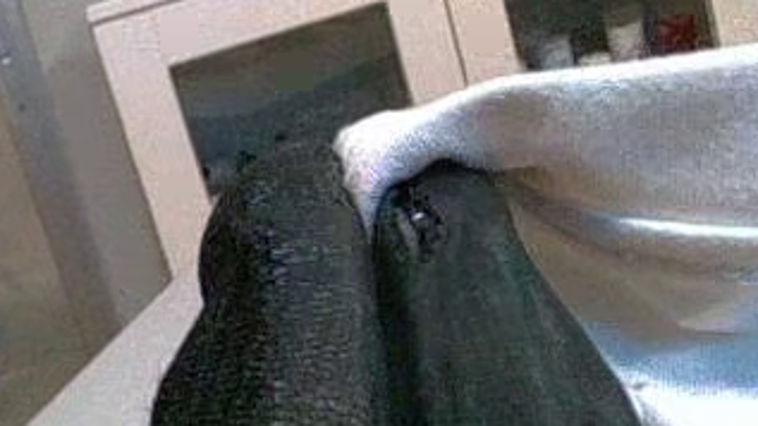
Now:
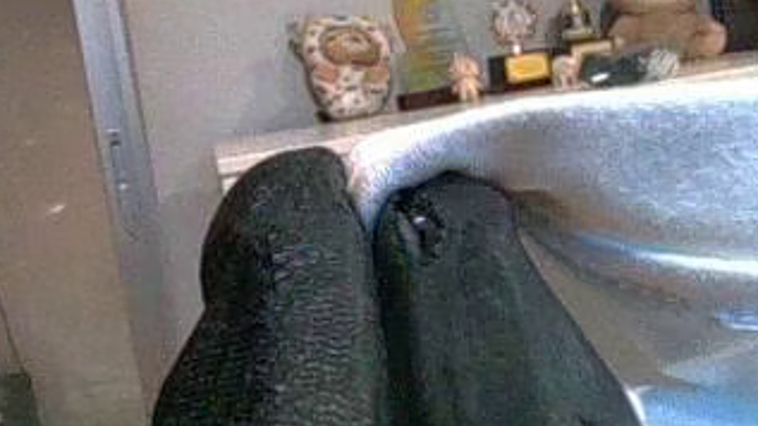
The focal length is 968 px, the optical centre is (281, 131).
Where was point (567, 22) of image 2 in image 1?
out of view
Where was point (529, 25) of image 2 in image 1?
out of view
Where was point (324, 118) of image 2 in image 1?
out of view
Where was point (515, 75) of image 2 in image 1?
out of view
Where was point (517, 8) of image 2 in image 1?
out of view
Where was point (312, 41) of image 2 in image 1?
out of view
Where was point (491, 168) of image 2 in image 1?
on the gripper
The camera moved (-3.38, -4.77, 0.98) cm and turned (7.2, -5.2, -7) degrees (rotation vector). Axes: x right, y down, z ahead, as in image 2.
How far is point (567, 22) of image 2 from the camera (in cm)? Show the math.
Same point in image 1: out of view, so can't triangulate
Depth by eye ~ 132.5 cm
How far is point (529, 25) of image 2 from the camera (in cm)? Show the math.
Same point in image 1: out of view, so can't triangulate
Depth by eye ~ 131.3 cm
